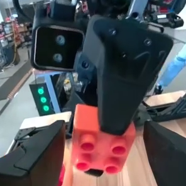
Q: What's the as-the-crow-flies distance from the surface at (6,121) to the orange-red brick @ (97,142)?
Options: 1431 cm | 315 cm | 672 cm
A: 315 cm
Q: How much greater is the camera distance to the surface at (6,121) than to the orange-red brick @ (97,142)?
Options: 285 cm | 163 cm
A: 285 cm
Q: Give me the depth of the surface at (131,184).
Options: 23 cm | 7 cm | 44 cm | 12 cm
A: 44 cm
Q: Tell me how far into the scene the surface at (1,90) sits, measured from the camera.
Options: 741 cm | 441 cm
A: 441 cm
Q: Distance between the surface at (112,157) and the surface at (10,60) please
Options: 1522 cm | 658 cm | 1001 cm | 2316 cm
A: 658 cm
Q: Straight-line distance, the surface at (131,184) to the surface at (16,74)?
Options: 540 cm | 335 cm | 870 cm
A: 540 cm
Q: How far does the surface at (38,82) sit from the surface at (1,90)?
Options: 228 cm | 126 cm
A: 228 cm
